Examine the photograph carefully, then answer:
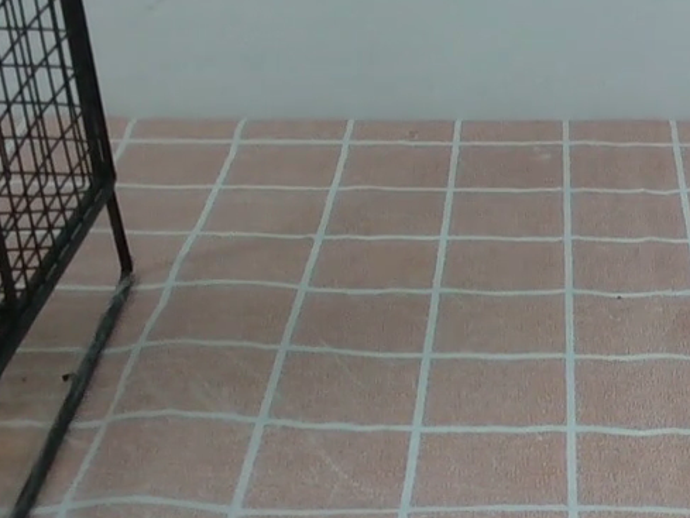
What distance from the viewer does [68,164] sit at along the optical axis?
1.718 ft

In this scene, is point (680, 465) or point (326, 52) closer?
point (680, 465)

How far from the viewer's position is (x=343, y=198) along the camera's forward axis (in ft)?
1.811

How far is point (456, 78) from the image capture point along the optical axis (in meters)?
0.604

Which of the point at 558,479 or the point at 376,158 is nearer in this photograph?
the point at 558,479

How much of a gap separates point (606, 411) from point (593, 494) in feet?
0.139

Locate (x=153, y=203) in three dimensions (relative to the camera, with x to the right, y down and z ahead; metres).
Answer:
(-0.079, -0.022, 0.555)

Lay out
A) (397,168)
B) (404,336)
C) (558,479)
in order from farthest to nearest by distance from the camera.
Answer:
1. (397,168)
2. (404,336)
3. (558,479)

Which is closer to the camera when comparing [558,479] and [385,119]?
[558,479]

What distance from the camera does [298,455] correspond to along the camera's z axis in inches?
15.92

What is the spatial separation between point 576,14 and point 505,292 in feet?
0.541

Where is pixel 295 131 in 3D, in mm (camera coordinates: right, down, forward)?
(-22, -59, 611)

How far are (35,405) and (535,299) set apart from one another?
0.179 metres

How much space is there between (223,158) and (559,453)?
0.252 m

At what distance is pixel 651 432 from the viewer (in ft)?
1.314

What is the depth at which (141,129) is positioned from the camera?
0.621 m

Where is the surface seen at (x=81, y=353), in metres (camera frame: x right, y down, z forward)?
(-0.091, 0.033, 0.460)

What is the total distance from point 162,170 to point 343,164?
3.10 inches

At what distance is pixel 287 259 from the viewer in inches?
20.12

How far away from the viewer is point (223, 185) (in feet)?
1.863

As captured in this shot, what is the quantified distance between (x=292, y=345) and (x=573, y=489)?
0.124 metres

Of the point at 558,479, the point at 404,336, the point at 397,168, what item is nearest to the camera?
the point at 558,479

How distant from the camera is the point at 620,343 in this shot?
0.445 m
